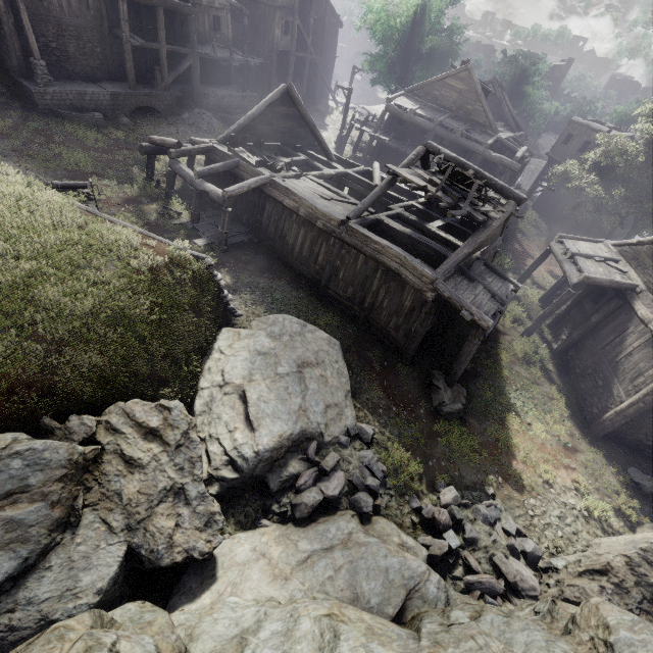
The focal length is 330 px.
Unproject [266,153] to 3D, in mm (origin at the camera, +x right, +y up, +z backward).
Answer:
(-3271, 9476, -17891)

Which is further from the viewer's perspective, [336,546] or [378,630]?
[336,546]

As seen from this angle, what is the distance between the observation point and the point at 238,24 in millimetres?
29984

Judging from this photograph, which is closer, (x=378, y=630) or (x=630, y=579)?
(x=378, y=630)

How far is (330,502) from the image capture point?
8.50 meters

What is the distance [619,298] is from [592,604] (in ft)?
45.1

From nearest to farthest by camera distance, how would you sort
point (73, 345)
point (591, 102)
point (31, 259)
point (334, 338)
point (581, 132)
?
1. point (73, 345)
2. point (31, 259)
3. point (334, 338)
4. point (581, 132)
5. point (591, 102)

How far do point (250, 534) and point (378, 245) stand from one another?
10.4 meters

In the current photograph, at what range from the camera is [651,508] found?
12.0 metres

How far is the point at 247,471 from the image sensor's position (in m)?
8.29

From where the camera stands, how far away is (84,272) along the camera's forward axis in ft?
26.8

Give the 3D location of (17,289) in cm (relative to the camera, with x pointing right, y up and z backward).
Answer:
(-692, 84, -732)

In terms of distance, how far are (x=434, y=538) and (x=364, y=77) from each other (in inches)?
3265

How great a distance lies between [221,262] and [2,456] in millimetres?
10944

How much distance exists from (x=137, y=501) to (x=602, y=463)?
52.8 ft

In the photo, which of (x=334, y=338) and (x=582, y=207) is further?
(x=582, y=207)

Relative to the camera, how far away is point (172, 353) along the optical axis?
30.8 ft

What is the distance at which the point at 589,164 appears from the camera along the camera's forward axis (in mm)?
24984

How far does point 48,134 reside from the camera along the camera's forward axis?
17.8 m

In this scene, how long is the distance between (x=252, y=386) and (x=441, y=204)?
941 cm

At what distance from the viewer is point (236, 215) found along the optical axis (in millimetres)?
17266

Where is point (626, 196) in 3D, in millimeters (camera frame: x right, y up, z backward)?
(21196, 9177, -23031)

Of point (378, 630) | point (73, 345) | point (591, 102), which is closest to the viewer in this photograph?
point (378, 630)
